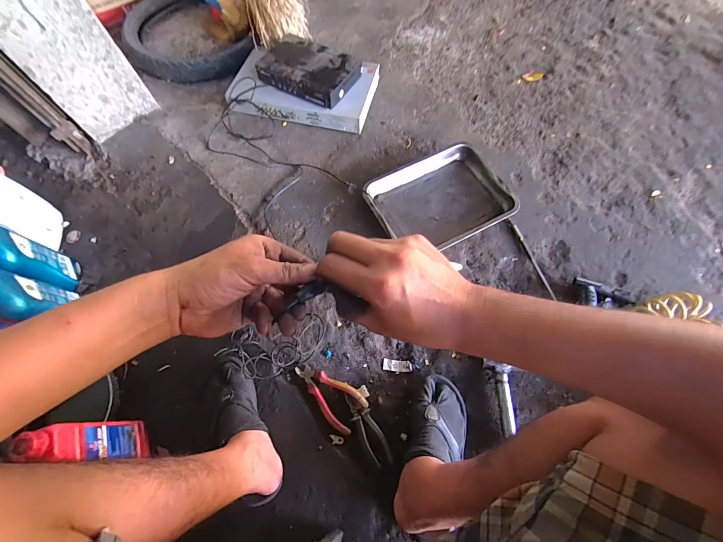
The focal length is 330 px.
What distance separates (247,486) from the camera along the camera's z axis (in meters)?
0.55

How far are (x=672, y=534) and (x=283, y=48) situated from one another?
123.3cm

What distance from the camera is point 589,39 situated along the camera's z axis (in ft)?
3.74

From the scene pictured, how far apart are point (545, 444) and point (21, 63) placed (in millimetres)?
1270

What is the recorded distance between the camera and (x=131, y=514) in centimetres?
31.5

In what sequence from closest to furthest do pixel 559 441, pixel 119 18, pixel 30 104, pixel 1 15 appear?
1. pixel 559 441
2. pixel 1 15
3. pixel 30 104
4. pixel 119 18

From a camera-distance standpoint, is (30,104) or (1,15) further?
(30,104)

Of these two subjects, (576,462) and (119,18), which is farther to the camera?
(119,18)

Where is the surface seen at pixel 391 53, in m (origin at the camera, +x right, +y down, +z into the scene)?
(0.104, -0.754, 1.164)

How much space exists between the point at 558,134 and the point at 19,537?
1266 mm

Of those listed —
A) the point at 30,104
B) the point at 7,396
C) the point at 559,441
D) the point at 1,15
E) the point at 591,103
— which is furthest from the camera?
the point at 591,103

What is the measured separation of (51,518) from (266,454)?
377 millimetres

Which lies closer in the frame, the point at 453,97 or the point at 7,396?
the point at 7,396

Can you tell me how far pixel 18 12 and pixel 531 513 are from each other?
1270 mm

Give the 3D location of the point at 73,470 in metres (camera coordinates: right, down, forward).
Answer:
(-0.256, 0.177, 0.297)

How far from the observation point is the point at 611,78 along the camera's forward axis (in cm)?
106.4

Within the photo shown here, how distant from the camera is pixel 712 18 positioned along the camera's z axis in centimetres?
115.0

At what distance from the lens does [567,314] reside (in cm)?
25.4

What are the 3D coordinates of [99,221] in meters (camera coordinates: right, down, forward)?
(-0.722, -0.136, 0.921)

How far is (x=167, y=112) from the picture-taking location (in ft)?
3.45

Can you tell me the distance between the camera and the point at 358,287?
0.25m

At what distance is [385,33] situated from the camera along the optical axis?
3.966 ft

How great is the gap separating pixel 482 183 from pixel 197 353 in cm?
84.2
